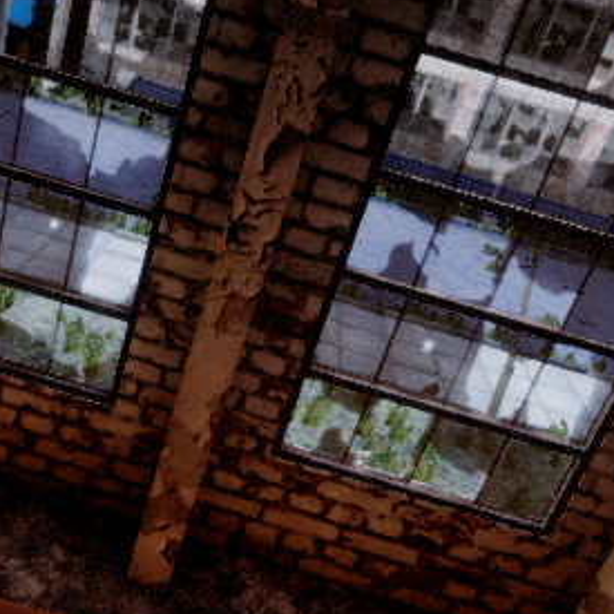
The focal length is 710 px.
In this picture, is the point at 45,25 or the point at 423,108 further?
the point at 423,108

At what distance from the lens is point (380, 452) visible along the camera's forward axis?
36.2 ft

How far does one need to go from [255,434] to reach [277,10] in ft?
13.1

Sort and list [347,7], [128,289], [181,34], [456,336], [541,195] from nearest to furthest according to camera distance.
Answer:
[347,7]
[128,289]
[456,336]
[541,195]
[181,34]

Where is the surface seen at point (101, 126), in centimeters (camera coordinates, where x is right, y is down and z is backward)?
(-655, -577, -2163)

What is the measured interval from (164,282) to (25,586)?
2.99 meters

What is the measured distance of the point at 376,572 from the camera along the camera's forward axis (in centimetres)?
790

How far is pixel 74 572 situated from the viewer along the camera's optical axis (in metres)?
6.83

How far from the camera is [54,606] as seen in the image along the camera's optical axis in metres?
6.49

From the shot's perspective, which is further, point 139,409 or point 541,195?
point 541,195

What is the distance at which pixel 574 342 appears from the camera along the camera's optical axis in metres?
6.69

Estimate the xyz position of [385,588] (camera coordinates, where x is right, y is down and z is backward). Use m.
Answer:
(0.77, 2.90, -7.98)

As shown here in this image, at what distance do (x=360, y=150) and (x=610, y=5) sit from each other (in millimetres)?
21394

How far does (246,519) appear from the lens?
7.66 m

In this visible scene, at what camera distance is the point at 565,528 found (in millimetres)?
7548

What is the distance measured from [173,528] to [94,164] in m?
13.8

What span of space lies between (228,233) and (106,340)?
21.6 feet

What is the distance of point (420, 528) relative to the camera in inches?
300

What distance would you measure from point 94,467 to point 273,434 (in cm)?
193

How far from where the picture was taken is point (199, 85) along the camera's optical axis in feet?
18.7

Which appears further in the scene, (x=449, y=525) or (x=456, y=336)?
(x=456, y=336)

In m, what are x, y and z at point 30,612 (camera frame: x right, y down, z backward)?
(-1.66, 1.79, -4.33)

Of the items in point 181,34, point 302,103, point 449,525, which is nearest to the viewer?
point 302,103
